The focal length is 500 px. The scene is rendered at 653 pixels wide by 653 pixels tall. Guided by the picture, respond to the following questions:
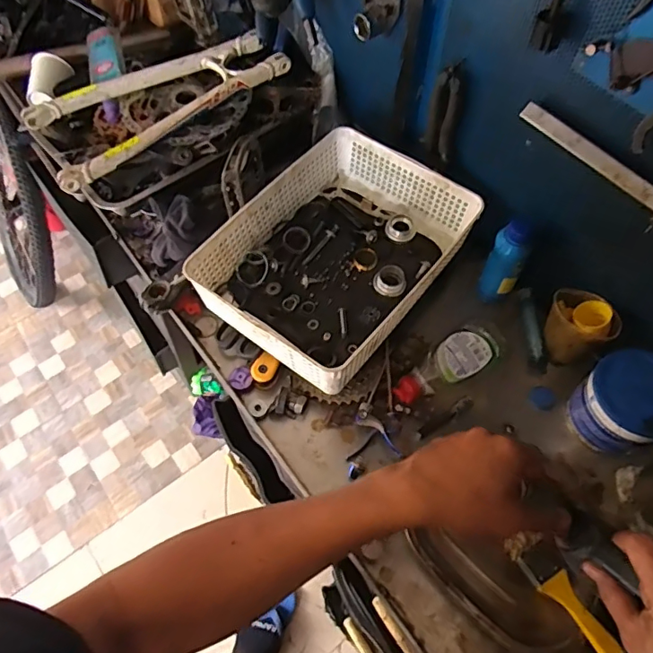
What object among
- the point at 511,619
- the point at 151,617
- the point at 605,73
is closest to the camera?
the point at 151,617

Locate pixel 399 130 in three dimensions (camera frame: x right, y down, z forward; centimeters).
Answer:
(10.6, -28.4, 73.0)

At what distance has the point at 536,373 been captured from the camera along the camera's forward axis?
681 mm

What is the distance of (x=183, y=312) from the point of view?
715mm

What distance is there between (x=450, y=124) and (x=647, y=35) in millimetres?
255

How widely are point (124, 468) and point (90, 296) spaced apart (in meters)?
0.64

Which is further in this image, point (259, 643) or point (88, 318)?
point (88, 318)

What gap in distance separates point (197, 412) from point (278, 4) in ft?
3.64

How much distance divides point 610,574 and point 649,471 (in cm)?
25.6

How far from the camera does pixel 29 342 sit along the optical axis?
164.5 centimetres

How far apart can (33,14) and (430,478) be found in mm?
1087

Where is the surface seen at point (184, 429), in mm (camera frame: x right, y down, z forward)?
(-426, 308, 1508)

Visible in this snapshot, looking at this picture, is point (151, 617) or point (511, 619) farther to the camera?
point (511, 619)

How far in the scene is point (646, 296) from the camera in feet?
1.93

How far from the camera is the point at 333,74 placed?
805 mm

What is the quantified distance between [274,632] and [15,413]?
100.0 centimetres

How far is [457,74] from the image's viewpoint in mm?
600

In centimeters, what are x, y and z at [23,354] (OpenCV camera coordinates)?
(-98.1, 9.2, 162.9)

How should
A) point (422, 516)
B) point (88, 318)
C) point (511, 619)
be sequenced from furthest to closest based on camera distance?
point (88, 318)
point (511, 619)
point (422, 516)

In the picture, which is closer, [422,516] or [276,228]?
[422,516]

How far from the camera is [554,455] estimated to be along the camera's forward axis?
620 millimetres

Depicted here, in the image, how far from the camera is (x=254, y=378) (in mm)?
651

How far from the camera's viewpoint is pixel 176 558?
0.35m
